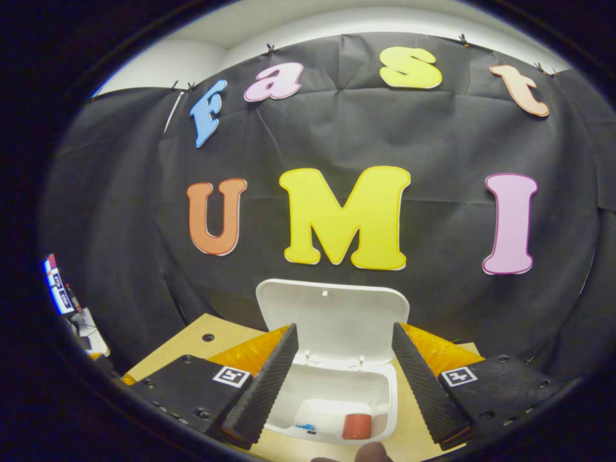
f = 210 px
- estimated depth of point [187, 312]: 83.7 centimetres
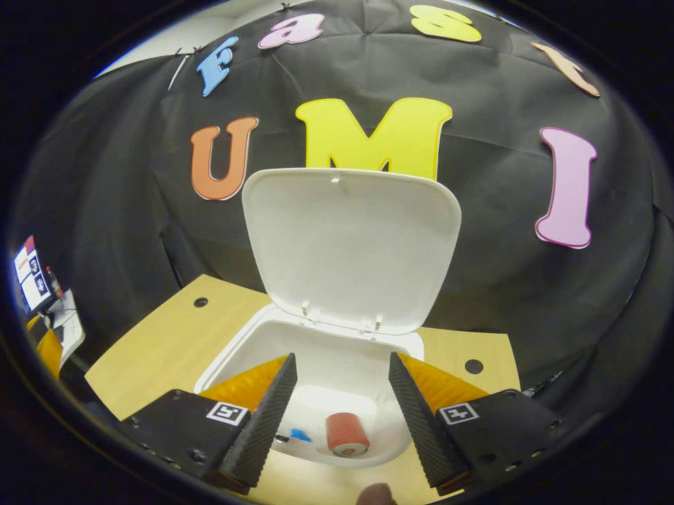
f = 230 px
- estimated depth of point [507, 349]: 42.8 centimetres
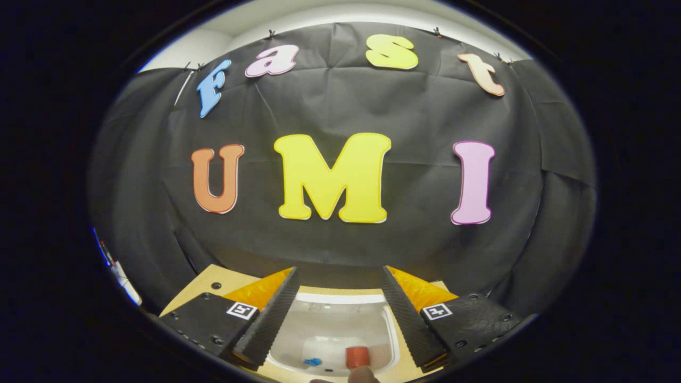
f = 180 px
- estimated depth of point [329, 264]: 52.1 centimetres
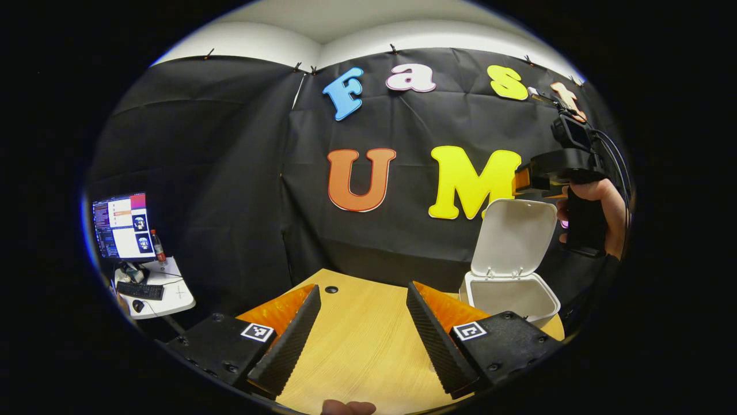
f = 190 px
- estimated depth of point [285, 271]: 84.0 centimetres
